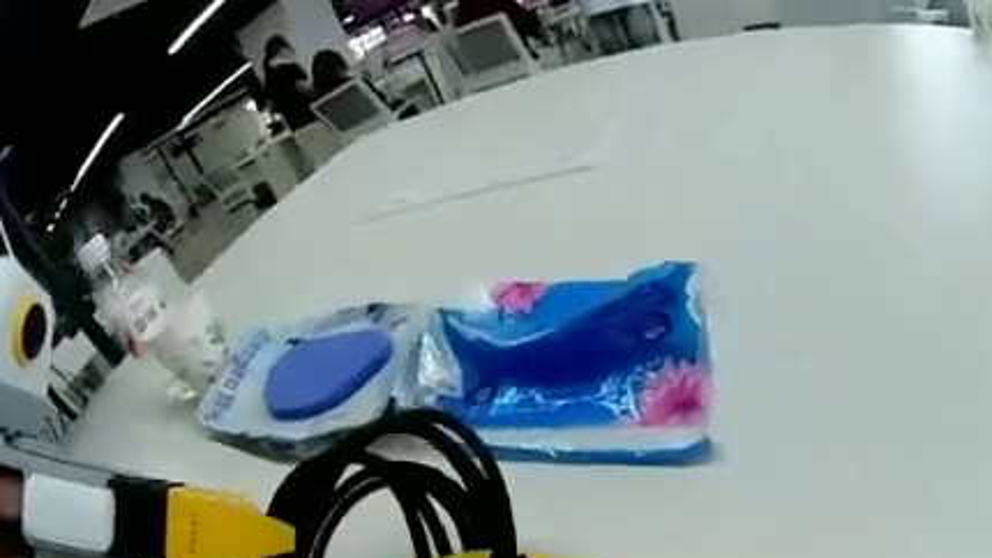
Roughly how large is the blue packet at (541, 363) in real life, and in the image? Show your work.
Real size: about 13.2 cm
Edges: (416, 363), (709, 363)
Apparent size = 709 - 416 = 293 px
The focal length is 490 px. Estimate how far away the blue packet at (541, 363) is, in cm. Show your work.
Depth = focal length * real size / apparent size = 490 * 13.2 / 293 = 22.1 cm
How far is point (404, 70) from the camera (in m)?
3.292
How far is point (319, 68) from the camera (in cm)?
257.7
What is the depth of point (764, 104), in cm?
39.5
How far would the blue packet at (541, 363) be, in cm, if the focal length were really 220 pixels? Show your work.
Depth = focal length * real size / apparent size = 220 * 13.2 / 293 = 9.9 cm
